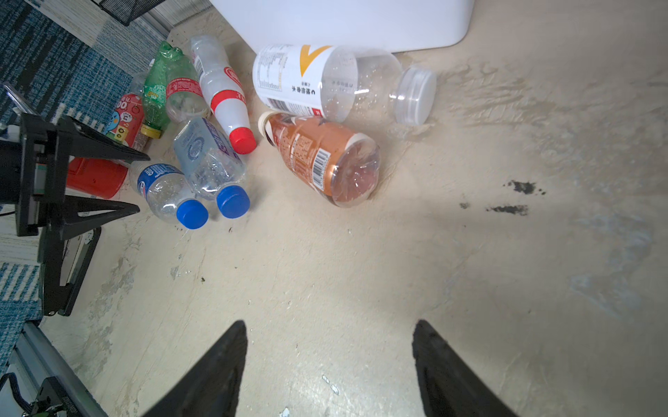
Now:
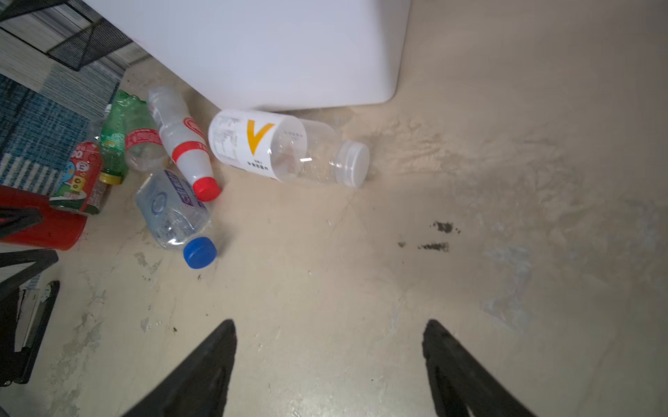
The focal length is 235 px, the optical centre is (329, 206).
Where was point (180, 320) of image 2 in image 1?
[208, 271]
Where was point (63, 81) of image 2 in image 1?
[113, 38]
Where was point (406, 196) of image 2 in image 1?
[474, 150]
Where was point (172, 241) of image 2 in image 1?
[206, 187]
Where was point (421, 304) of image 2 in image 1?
[486, 275]
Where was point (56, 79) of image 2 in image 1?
[107, 35]
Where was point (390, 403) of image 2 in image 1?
hidden
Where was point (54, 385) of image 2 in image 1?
[91, 320]
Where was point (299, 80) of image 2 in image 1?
[355, 14]
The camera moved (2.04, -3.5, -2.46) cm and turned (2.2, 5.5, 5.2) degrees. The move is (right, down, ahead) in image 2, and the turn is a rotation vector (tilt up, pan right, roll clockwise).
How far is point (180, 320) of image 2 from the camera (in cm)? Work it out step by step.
Same point in image 1: (208, 271)
Lens distortion: small, but non-square pixels can throw off triangulation
Depth by eye ~ 29.5 cm
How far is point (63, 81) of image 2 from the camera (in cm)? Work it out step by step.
Same point in image 1: (113, 38)
Lens distortion: small, but non-square pixels can throw off triangulation
Depth by eye ~ 55.7 cm
